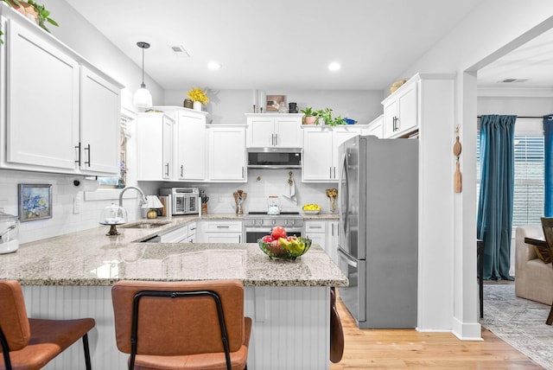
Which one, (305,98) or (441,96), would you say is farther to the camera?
(305,98)

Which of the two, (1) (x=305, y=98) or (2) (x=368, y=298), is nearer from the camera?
(2) (x=368, y=298)

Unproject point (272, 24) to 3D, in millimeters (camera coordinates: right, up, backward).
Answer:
(-35, 1455, -3080)

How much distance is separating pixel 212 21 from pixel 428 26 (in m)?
1.95

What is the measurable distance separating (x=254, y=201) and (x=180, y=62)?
7.26 feet

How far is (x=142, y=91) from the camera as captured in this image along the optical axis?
135 inches

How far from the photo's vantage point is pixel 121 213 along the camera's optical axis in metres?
2.78

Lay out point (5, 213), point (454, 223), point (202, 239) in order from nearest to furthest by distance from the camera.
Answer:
point (5, 213) < point (454, 223) < point (202, 239)

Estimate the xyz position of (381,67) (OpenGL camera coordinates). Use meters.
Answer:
(1.29, 1.44, -4.16)

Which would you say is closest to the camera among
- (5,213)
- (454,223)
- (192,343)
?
(192,343)

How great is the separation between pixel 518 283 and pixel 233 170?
3.83 m

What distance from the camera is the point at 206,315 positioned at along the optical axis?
113 centimetres

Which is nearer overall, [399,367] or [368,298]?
[399,367]

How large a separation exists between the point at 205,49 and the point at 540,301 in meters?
4.65

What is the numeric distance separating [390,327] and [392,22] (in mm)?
2748

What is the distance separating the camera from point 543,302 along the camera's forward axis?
12.4ft

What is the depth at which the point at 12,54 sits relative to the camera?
1710 millimetres

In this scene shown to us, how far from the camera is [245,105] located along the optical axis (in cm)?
512

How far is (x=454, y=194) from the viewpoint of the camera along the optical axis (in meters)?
3.05

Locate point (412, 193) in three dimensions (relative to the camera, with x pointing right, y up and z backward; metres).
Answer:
(1.26, -0.08, -3.13)

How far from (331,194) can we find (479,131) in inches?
89.7

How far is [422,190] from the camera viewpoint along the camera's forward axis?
3.09 metres

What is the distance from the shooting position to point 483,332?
303 cm
